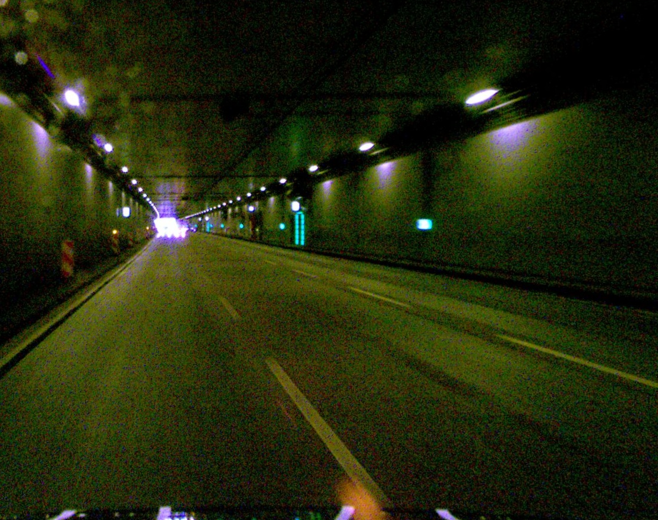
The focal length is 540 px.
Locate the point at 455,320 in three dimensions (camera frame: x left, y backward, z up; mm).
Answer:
(-2071, -10827, -1065)

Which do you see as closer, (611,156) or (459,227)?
(611,156)

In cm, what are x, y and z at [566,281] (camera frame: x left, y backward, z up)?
(-511, -1468, -47)

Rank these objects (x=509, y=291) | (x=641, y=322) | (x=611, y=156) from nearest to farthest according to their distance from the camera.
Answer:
(x=641, y=322), (x=611, y=156), (x=509, y=291)

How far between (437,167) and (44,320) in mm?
14834

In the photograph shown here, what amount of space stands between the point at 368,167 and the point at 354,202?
241 centimetres

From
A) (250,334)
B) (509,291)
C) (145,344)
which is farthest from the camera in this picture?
(509,291)

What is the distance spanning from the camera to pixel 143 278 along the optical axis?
57.1ft

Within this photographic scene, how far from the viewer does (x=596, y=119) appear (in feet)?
44.8

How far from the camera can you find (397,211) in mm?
23568

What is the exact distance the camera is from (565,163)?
574 inches

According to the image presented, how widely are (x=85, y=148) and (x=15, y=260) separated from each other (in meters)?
9.16

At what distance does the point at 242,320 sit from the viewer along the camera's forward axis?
33.6 feet

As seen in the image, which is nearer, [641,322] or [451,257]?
[641,322]

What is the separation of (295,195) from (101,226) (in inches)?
632

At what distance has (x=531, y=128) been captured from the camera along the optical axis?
15693 millimetres

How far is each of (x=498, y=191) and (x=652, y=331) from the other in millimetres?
7373

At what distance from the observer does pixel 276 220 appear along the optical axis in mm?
47921

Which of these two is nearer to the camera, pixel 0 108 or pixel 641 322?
pixel 0 108

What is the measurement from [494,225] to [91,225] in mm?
14401

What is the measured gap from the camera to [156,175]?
34865mm

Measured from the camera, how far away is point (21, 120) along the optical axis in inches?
413

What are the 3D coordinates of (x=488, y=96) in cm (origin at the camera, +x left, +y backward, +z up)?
(-387, -1576, 427)
